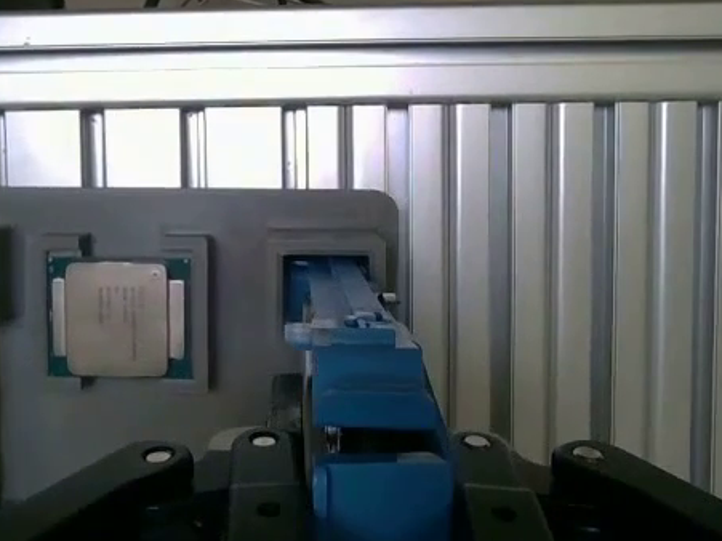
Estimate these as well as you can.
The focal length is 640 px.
To bring the blue bracket to the square silver processor chip, is the motion to the right or to the left in the image?

Left.

Hey, quick question: would the square silver processor chip be too wide for the gripper if the fingers open to 2 centimeters?

Yes.

depth check: moving the square silver processor chip to the blue bracket, does it go closer to the camera or farther from it?

Closer.

